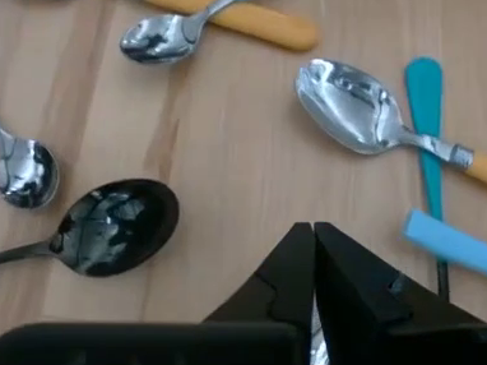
Which would be the incorrect pick if the instruction was 'take the one on the left in this view', the black-bowled spoon at (110, 229) or the orange-handled spoon at (436, 144)? Answer: the orange-handled spoon
Bucketing x into two bins where bin 0 is the left half, which does the orange-handled spoon at (436, 144) fall in, column 1 or column 0? Answer: column 1
